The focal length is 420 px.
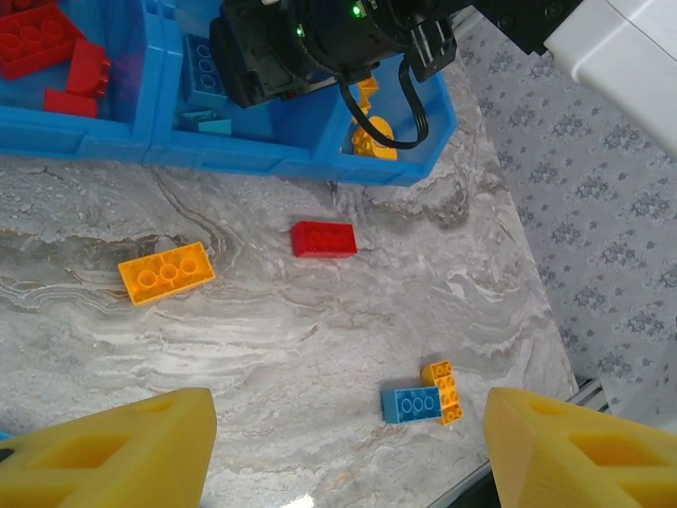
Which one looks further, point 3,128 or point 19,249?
point 19,249

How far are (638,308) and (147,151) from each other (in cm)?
72.1

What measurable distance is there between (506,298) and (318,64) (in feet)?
1.56

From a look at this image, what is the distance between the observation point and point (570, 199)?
0.71m

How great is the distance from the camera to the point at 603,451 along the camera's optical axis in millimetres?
70

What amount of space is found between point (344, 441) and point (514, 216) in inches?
19.24

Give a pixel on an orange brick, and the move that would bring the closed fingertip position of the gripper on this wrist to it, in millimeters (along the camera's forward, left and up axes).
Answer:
[165,271], offset (216, 134, 22)

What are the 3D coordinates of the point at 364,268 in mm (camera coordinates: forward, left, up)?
(458, -23, -15)

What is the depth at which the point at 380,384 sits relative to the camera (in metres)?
0.42

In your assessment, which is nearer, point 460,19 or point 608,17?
point 608,17

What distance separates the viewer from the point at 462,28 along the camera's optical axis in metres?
0.84

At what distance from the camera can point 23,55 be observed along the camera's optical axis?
29.8 cm

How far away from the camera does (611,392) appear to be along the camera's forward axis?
0.69 m

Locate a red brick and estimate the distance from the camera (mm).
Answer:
(325, 239), 409 mm

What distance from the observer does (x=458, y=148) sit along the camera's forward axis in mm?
653

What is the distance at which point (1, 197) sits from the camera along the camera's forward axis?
27.9 cm

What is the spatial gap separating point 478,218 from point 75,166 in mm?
515

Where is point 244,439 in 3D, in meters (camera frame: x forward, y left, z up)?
(0.327, 0.078, -0.147)

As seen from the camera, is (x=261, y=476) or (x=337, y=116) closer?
(x=261, y=476)
